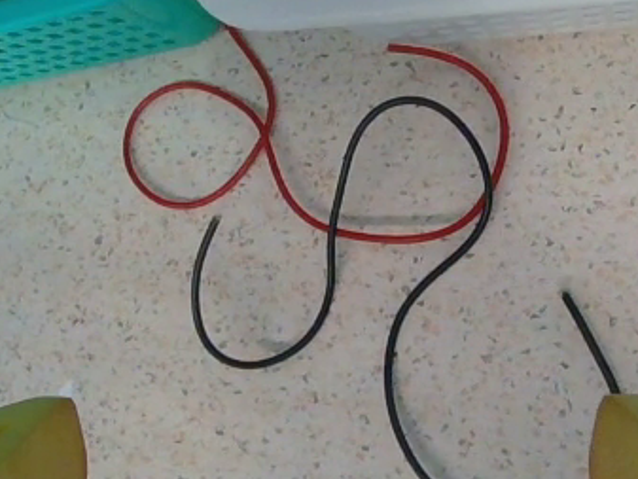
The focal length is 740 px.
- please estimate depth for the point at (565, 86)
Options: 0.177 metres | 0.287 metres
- 0.287 metres
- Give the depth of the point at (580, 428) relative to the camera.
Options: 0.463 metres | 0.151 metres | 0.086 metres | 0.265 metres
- 0.265 metres
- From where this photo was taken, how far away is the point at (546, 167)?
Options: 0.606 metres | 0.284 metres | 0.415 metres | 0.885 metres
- 0.284 metres
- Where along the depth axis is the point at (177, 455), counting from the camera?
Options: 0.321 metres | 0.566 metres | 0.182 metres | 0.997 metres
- 0.321 metres
